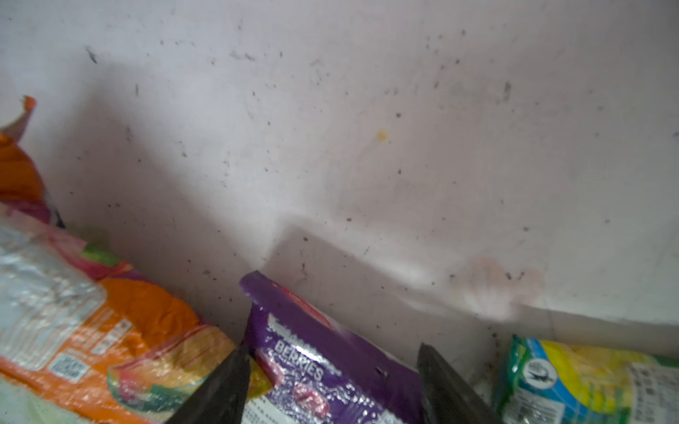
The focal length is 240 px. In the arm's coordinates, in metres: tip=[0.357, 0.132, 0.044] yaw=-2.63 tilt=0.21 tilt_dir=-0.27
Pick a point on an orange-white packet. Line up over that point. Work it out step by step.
Orange-white packet: pixel (110, 331)
Where the gripper would land: (330, 354)
Gap right in the picture ≈ -0.078 m
Gap up in the picture ≈ 0.017 m
Picture right, in the arm's axes = (cos(yaw), sin(yaw)) = (cos(-2.63), sin(-2.63)) = (-0.872, -0.490)
Picture up, in the arm's axes = (-sin(yaw), cos(yaw)) = (0.490, -0.872)
Move = gap right × picture right + gap up × picture up = -0.078 × (-0.872, -0.490) + 0.017 × (0.490, -0.872) = (0.076, 0.023) m
Goal = tip + move = (0.357, 0.132) + (0.076, 0.023) = (0.433, 0.155) m
Length of the move = √(0.076² + 0.023²) = 0.079 m
Lined up before moving (within 0.02 m)? 0.079 ≥ 0.02, so no
